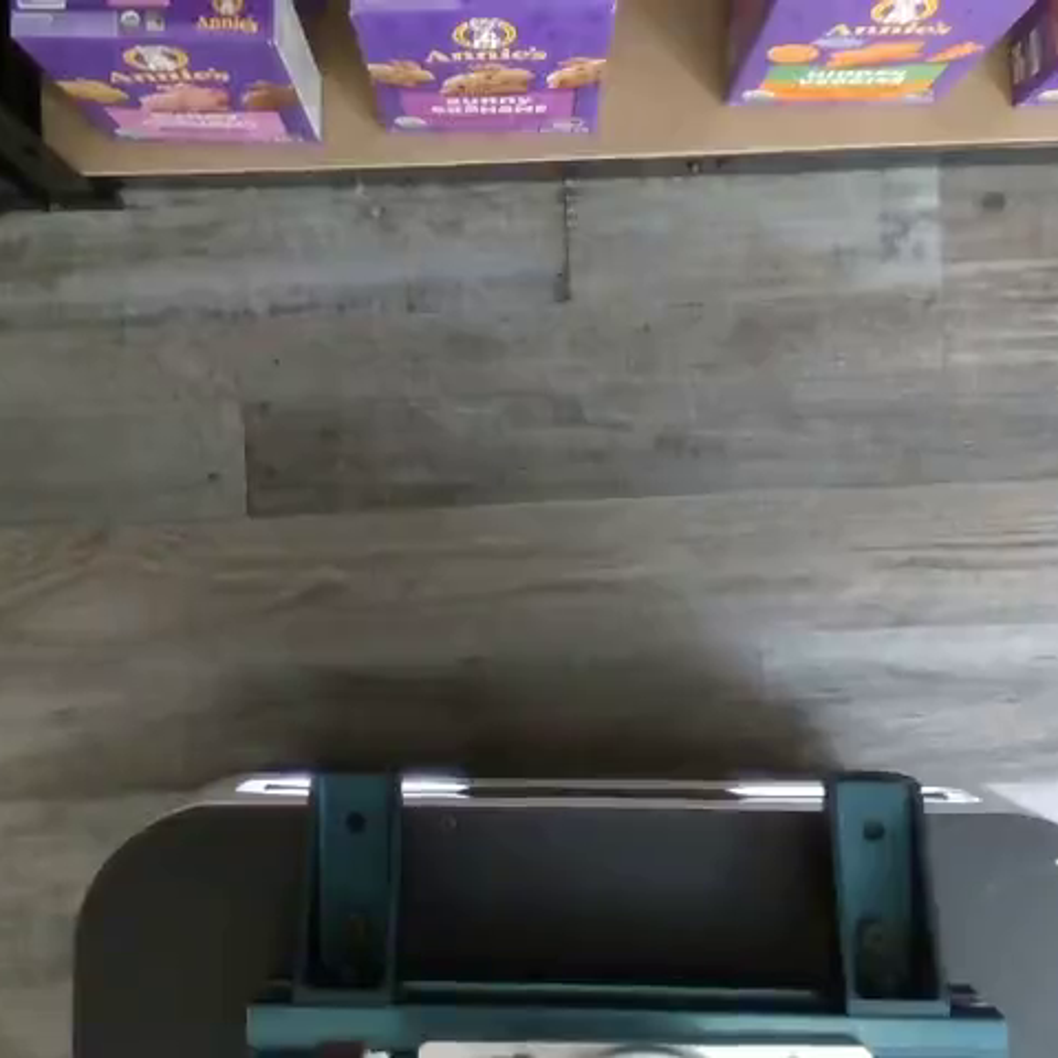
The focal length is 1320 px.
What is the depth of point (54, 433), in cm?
96.7
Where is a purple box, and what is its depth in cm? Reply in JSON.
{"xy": [214, 71], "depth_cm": 74.3}
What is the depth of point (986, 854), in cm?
62.3
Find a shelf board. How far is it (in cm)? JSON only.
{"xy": [664, 111], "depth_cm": 88.8}
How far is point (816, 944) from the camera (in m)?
0.616
